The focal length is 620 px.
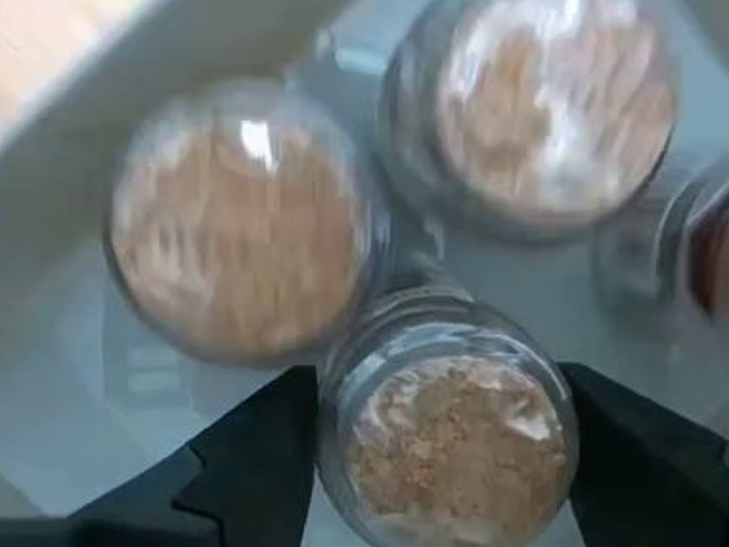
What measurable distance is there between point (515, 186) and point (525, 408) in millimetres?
29

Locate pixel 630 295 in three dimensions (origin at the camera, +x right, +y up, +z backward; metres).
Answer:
(0.059, -0.005, -0.136)

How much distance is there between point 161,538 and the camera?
4.7 centimetres

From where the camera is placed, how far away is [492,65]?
0.241 feet

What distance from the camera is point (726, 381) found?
14.5cm

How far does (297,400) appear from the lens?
0.288 ft

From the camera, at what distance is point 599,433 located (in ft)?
0.28

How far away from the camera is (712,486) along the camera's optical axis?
6.3 cm

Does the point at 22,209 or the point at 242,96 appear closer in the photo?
the point at 242,96

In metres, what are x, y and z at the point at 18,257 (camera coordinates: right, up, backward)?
(-0.074, 0.003, -0.134)

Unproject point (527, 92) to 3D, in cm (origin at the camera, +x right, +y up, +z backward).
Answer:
(1.9, 2.1, -7.4)

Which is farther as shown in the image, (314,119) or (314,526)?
(314,526)

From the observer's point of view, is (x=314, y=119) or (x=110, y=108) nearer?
(x=314, y=119)

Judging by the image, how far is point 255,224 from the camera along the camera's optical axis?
0.258 feet

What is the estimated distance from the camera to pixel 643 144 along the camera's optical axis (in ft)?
0.25

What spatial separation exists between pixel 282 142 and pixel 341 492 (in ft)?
0.15

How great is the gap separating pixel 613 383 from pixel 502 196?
0.04m

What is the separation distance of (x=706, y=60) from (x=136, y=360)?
0.14m

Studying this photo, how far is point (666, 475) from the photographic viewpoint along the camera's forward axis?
6.9cm

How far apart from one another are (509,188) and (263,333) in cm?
3.6

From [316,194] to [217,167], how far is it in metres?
0.01
